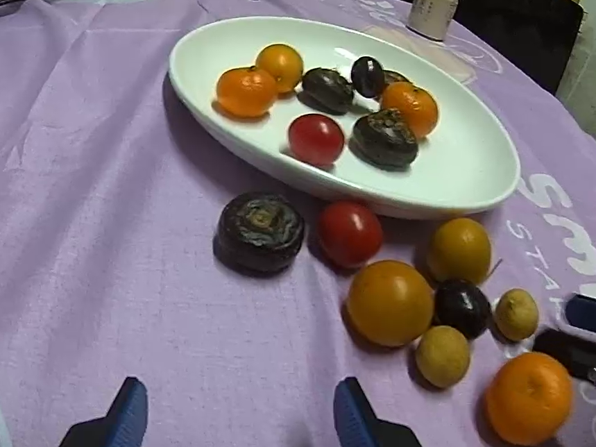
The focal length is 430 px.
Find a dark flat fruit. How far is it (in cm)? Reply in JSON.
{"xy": [259, 233], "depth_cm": 18.1}
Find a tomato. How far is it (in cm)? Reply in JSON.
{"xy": [348, 233], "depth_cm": 18.5}
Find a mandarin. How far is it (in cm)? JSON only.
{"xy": [528, 397], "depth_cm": 13.7}
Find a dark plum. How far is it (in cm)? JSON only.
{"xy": [463, 308], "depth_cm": 16.9}
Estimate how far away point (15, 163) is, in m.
0.212
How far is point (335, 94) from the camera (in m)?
0.270
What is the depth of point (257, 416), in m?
0.147
